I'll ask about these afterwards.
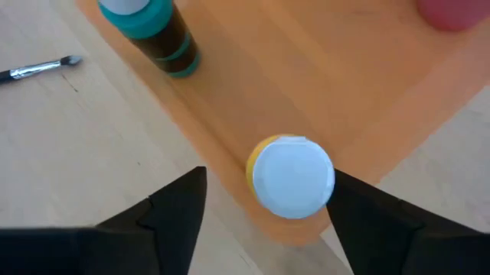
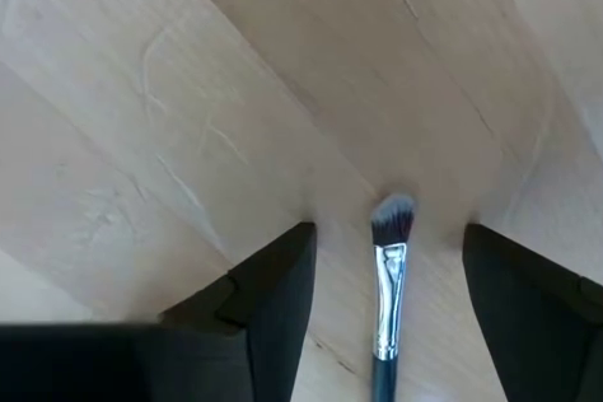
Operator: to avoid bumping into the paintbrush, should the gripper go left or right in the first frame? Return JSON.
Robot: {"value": "right"}
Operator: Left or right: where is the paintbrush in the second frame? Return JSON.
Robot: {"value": "right"}
